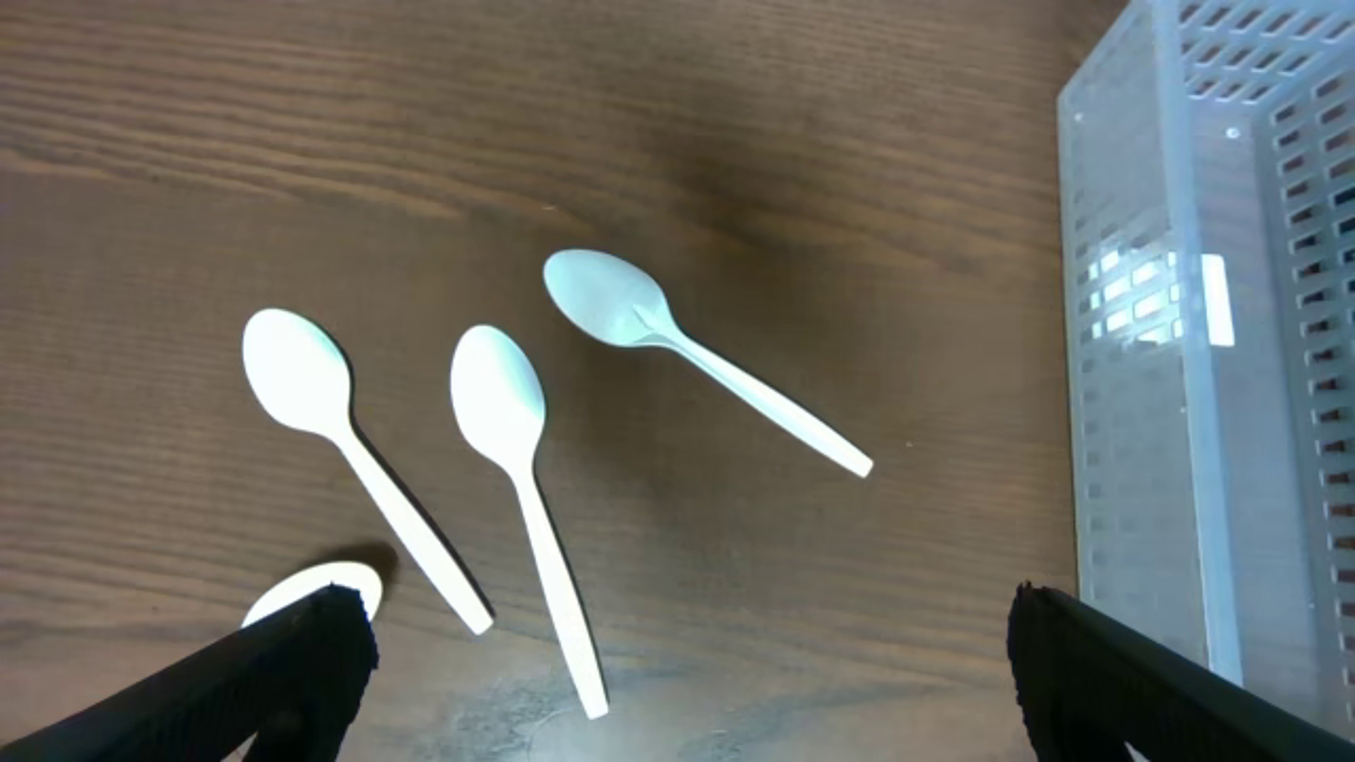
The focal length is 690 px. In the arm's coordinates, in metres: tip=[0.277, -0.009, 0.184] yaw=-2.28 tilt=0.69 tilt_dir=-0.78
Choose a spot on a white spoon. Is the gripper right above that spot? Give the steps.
White spoon: pixel (496, 388)
Spot straight below the gripper: (648, 573)
Gap right in the picture ≈ -0.067 m
Gap up in the picture ≈ 0.075 m
Picture right, in the arm's axes = (cos(yaw), sin(yaw)) = (cos(-2.28), sin(-2.28)) = (-0.651, -0.759)
Picture up, in the arm's axes = (-sin(yaw), cos(yaw)) = (0.759, -0.651)
Move = gap right × picture right + gap up × picture up = -0.067 × (-0.651, -0.759) + 0.075 × (0.759, -0.651) = (0.101, 0.002) m
Target = tip + move = (0.277, -0.009) + (0.101, 0.002) = (0.378, -0.007) m
Length of the move = √(0.101² + 0.002²) = 0.101 m
Lined up (within 0.02 m)? 0.101 ≥ 0.02, so no
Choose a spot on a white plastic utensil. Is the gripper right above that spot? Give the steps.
White plastic utensil: pixel (293, 358)
Spot straight below the gripper: (648, 573)
Gap right in the picture ≈ -0.154 m
Gap up in the picture ≈ 0.086 m
Picture right, in the arm's axes = (cos(yaw), sin(yaw)) = (cos(-2.28), sin(-2.28)) = (-0.651, -0.759)
Picture up, in the arm's axes = (-sin(yaw), cos(yaw)) = (0.759, -0.651)
Move = gap right × picture right + gap up × picture up = -0.154 × (-0.651, -0.759) + 0.086 × (0.759, -0.651) = (0.166, 0.061) m
Target = tip + move = (0.277, -0.009) + (0.166, 0.061) = (0.443, 0.052) m
Length of the move = √(0.166² + 0.061²) = 0.177 m
Lined up (within 0.02 m)? 0.177 ≥ 0.02, so no
